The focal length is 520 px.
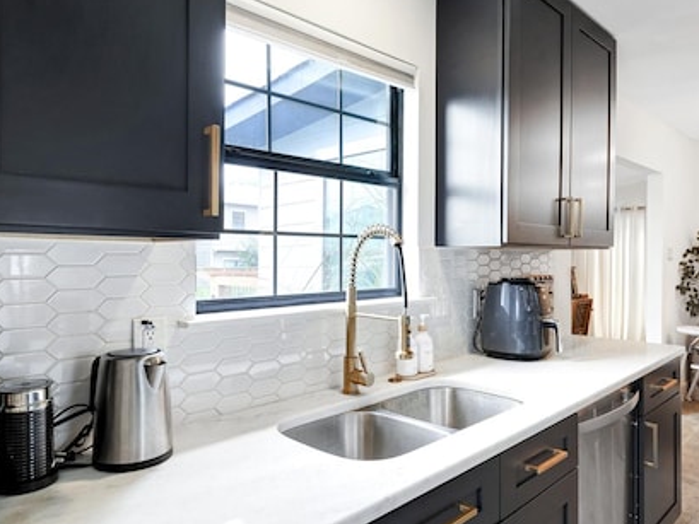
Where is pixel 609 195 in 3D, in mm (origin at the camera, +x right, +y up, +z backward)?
(1306, 334, -2541)

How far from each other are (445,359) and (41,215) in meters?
1.62

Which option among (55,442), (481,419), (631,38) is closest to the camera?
(55,442)

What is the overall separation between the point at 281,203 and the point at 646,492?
5.91 feet

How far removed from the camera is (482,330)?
7.07 ft

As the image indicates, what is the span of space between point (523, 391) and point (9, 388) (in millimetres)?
1367

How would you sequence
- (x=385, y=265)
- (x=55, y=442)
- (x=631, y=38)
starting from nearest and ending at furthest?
(x=55, y=442), (x=385, y=265), (x=631, y=38)

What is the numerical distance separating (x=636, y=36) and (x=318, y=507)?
8.86 ft

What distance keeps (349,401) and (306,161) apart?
79cm

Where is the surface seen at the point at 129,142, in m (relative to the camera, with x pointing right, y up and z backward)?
(-0.38, 0.21, -0.92)

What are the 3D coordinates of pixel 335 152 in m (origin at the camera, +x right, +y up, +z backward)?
(-0.04, 0.39, -1.86)

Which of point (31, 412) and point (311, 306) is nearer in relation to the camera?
point (31, 412)

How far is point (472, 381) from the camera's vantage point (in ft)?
5.79

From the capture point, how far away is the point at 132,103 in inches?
36.3

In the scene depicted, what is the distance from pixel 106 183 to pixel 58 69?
19cm

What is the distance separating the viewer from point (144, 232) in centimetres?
96

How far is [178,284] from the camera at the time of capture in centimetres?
135

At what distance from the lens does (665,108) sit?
3.74 metres

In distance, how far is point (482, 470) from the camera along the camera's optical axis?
1.18m

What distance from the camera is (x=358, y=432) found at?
1510 mm

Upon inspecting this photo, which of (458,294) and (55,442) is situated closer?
(55,442)

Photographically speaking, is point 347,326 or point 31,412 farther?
point 347,326

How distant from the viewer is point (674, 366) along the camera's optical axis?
231 centimetres
